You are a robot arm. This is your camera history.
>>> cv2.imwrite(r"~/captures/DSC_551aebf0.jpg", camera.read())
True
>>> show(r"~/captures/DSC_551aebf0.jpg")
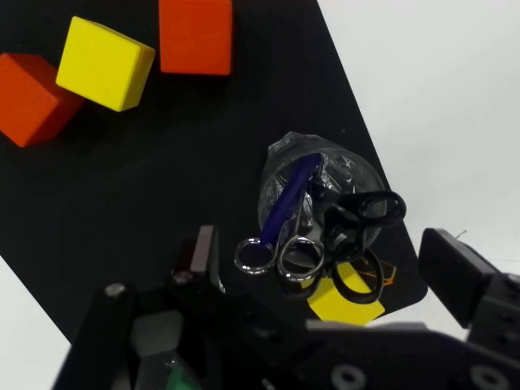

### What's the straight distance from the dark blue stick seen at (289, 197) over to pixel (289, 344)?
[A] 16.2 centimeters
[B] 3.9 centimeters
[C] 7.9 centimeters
A

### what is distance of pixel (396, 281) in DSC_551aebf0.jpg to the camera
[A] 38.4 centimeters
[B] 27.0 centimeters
A

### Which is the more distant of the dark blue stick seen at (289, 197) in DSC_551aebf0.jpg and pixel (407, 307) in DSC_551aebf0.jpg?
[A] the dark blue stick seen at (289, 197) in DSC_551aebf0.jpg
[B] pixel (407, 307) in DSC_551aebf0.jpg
B

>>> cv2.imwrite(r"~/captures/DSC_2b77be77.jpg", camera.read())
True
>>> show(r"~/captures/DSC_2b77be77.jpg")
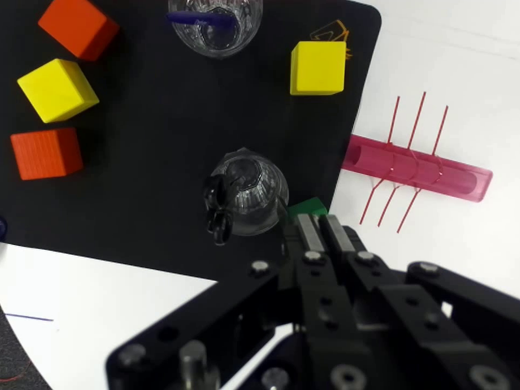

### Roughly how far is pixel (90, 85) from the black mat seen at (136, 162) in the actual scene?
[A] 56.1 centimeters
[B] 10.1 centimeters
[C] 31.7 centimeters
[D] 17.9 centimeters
B

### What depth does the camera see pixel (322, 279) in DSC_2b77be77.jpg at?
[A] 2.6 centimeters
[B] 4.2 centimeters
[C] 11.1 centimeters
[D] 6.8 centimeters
C

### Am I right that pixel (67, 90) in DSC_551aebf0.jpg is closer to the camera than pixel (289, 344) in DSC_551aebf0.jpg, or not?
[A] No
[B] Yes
A

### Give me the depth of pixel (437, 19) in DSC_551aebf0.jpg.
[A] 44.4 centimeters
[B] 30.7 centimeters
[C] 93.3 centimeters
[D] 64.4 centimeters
B

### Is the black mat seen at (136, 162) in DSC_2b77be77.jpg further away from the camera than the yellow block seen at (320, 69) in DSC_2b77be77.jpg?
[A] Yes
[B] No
A

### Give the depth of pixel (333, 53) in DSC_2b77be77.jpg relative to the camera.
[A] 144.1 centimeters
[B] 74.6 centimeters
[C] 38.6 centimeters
C

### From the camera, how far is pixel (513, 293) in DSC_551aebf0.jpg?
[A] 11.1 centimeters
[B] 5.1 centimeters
A

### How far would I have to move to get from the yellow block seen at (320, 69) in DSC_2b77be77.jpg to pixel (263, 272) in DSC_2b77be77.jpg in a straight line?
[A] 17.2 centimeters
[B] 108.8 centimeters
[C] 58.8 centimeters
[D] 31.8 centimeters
D

